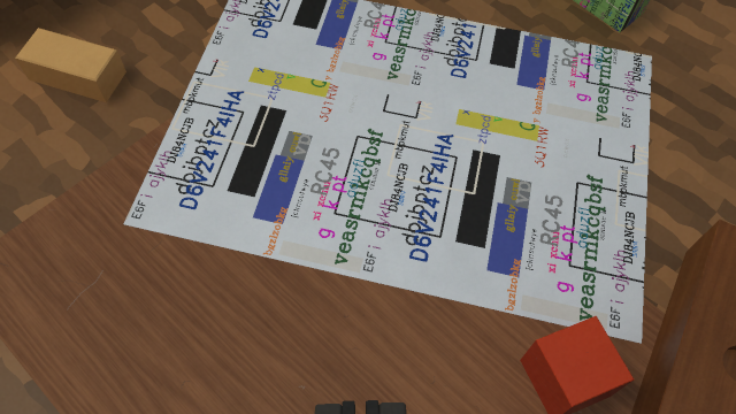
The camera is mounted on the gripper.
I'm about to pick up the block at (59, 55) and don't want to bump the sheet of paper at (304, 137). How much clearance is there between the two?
Approximately 4.4 cm
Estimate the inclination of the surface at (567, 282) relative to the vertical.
Approximately 90°
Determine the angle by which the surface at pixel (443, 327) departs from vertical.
Approximately 90°
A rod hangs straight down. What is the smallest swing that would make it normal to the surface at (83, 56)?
Approximately 0°
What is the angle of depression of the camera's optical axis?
Approximately 61°
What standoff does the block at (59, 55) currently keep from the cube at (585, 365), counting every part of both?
Approximately 29.9 cm
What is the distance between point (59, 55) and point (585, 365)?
Approximately 35.7 cm
